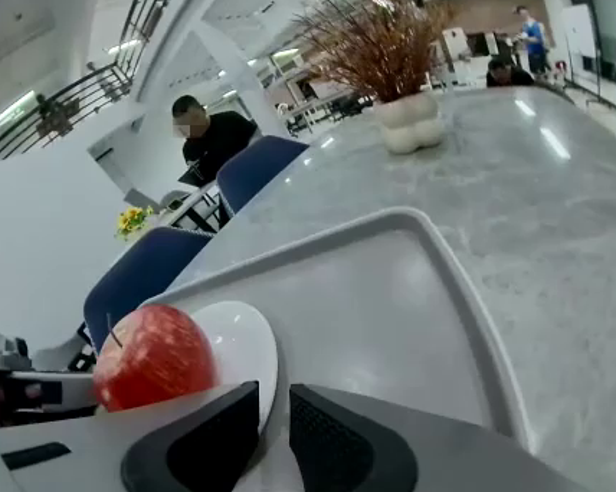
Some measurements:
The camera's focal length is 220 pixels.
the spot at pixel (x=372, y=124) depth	544mm
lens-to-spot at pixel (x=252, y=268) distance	213mm
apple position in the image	(x=156, y=356)
